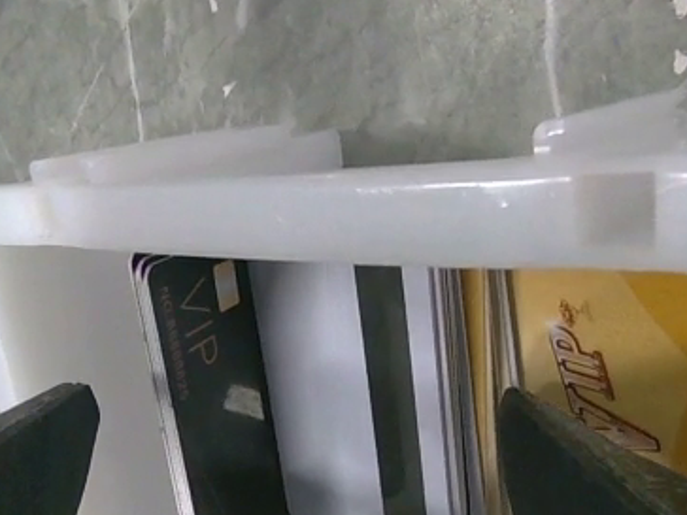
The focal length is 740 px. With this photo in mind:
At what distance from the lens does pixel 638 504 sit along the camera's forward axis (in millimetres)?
85

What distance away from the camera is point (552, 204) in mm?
79

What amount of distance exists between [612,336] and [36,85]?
19.8 centimetres

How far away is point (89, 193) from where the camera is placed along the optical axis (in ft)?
0.41

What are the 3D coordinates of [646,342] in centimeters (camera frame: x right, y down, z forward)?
(5.5, 1.6, 13.5)

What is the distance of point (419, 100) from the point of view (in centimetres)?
16.3

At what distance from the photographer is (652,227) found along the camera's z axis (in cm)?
7.4

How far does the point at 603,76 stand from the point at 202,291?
0.288ft

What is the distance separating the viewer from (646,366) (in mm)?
136

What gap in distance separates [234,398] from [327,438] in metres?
0.02

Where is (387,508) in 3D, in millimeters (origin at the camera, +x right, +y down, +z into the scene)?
(9, 54, 155)

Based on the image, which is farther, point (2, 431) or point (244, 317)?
point (244, 317)

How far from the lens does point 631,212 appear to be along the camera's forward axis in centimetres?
7.5

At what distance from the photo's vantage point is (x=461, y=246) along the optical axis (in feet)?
0.28

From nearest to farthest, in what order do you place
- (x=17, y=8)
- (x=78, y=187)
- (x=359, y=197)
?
(x=359, y=197) → (x=78, y=187) → (x=17, y=8)

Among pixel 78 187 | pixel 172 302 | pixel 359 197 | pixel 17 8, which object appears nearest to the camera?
pixel 359 197

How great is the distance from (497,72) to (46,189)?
3.52 inches

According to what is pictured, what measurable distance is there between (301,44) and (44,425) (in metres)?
0.10

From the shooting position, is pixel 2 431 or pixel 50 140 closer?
pixel 2 431

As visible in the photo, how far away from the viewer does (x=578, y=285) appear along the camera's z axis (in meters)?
0.14

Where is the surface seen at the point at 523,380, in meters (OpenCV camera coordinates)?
(0.036, 0.025, 0.149)

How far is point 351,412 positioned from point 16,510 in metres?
0.07

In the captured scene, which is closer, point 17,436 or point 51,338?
point 17,436
